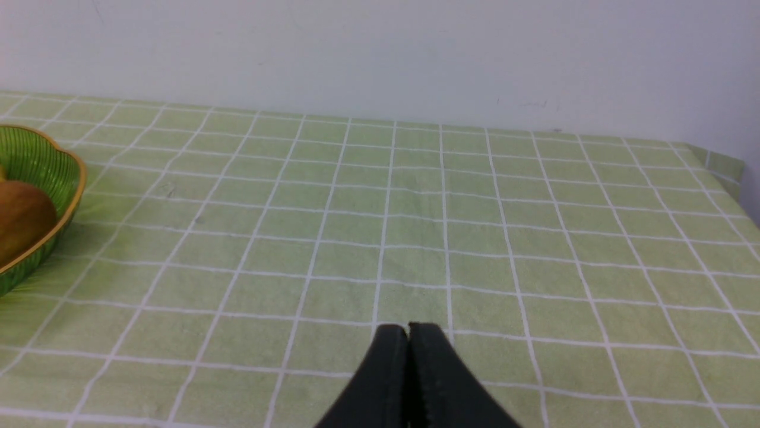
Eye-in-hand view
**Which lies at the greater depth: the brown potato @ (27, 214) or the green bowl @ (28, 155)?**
the green bowl

